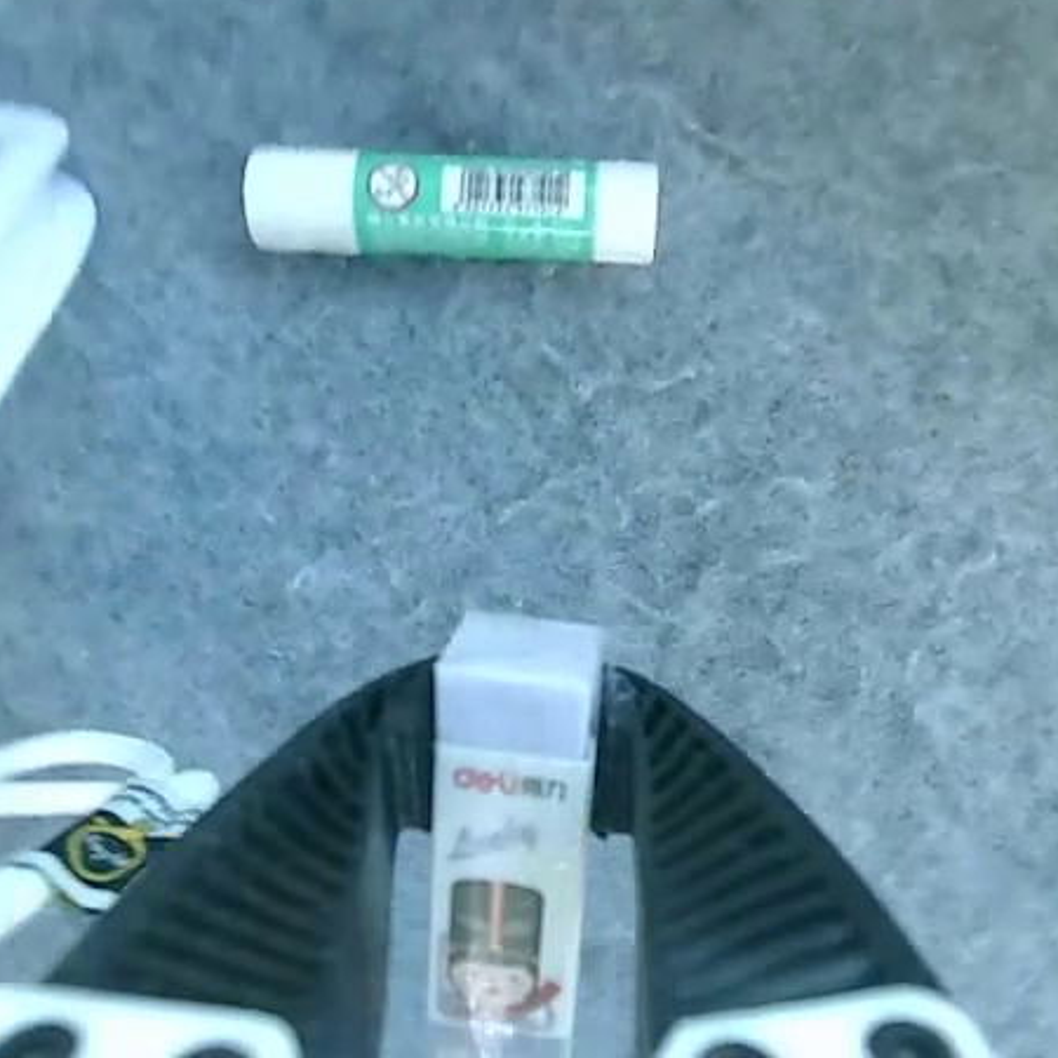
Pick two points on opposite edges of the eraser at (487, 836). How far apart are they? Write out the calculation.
Physical span ≈ 1.7 cm
Opposite edges: (434, 835), (587, 838)
Apparent span = √((587 - 434)² + (838 - 835)²) = 153 px
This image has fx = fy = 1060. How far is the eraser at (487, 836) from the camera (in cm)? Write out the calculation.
Distance = focal length × physical span / apparent span = 1060 × 1.7 / 153 = 11.8 cm
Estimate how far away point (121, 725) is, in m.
0.24
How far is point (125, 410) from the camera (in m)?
0.23
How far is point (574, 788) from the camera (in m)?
0.12
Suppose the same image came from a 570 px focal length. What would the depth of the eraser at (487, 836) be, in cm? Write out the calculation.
Distance = focal length × physical span / apparent span = 570 × 1.7 / 153 = 6.3 cm
